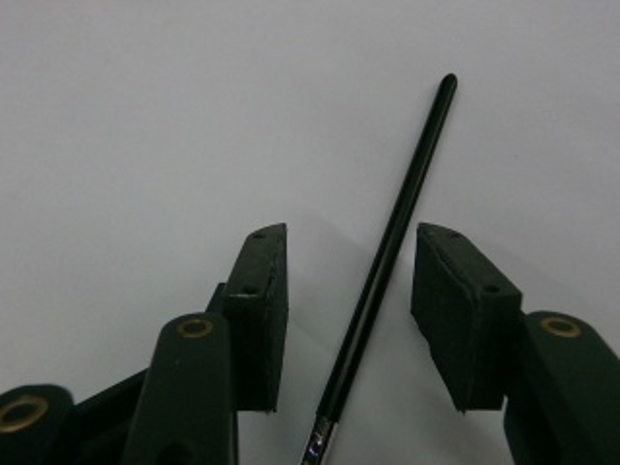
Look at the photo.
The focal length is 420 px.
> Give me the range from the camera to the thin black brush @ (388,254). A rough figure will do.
12cm.
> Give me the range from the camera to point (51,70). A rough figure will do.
15cm.
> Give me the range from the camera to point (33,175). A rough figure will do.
13cm.
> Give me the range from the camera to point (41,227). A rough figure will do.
12cm.
